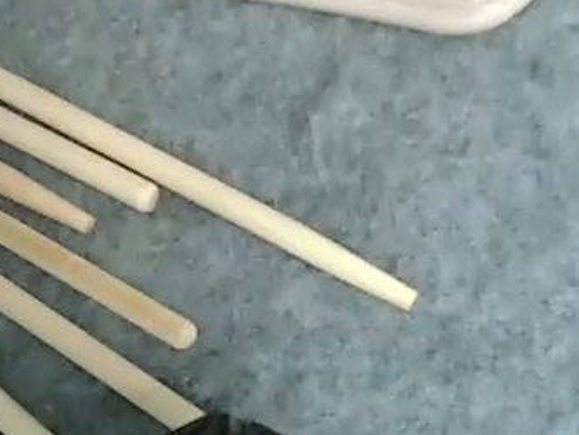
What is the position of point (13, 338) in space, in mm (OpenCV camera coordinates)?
(-51, 22, 143)

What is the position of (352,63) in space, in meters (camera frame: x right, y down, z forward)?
(0.012, -0.029, 0.152)

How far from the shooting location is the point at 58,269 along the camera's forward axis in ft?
0.470

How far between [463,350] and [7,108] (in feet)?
0.321

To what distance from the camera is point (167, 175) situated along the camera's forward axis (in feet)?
0.479

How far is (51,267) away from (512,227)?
0.084 metres

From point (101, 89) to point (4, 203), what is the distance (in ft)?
0.095

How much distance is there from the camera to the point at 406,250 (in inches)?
5.59

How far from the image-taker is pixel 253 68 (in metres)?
0.153

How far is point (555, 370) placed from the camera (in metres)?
0.134

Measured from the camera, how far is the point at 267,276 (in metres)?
0.143

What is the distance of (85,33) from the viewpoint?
6.22 inches

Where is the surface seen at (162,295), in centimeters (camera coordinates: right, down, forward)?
(-2.4, 1.4, 14.3)

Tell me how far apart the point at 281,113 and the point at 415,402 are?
2.34 inches

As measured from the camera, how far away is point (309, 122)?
5.90 inches

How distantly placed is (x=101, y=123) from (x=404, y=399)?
7.6cm

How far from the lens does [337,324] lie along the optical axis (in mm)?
139
